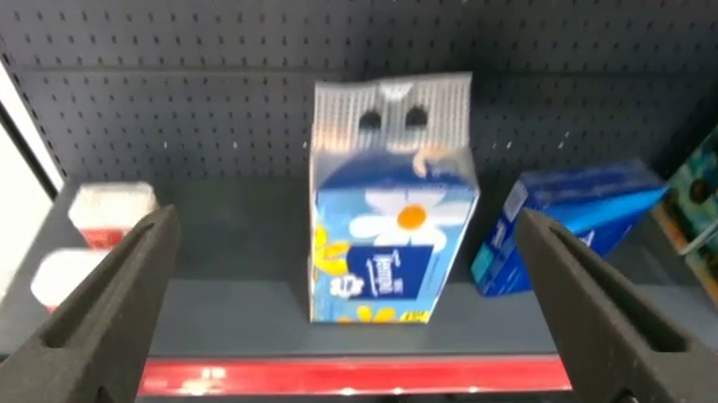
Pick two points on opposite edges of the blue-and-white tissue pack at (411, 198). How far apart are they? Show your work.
Real size ≈ 14.0 cm
Edge pixels: (310, 198), (478, 198)
Size in pixels = 478 − 310 = 168 px
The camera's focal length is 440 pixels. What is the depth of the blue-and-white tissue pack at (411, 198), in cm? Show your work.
Distance from the camera = focal length × real size ÷ size in pixels = 440 × 14.0 ÷ 168 = 36.7 cm
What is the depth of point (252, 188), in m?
0.65
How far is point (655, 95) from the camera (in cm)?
57.7
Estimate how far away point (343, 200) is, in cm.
36.2
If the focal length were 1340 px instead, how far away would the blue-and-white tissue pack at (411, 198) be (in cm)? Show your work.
Distance from the camera = focal length × real size ÷ size in pixels = 1340 × 14.0 ÷ 168 = 111.7 cm
